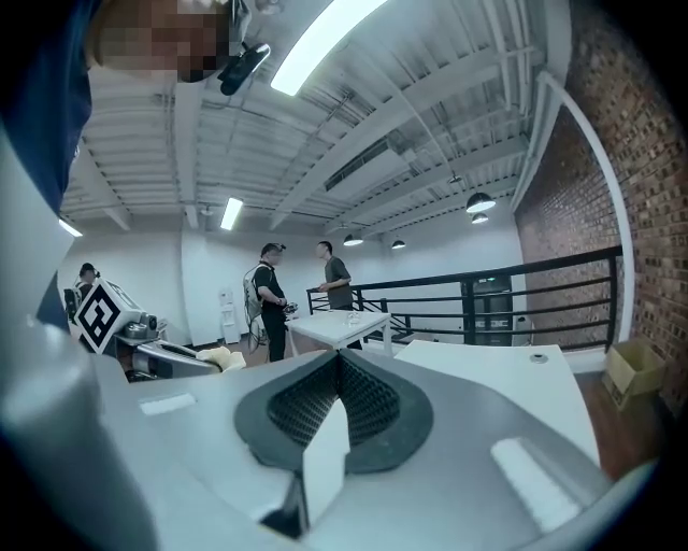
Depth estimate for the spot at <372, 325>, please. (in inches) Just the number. 42.8
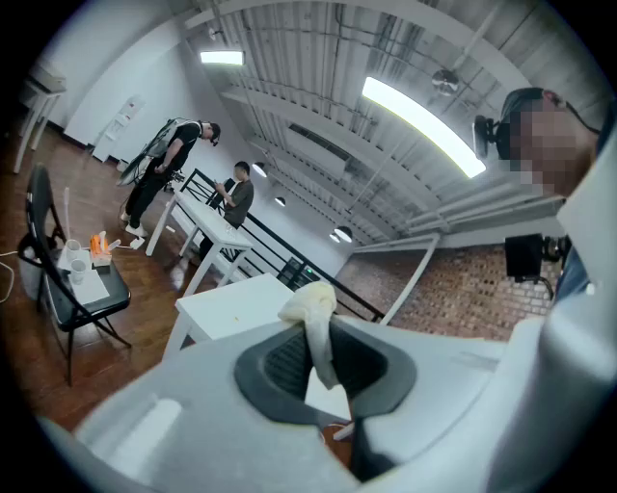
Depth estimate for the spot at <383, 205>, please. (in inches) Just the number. 110.6
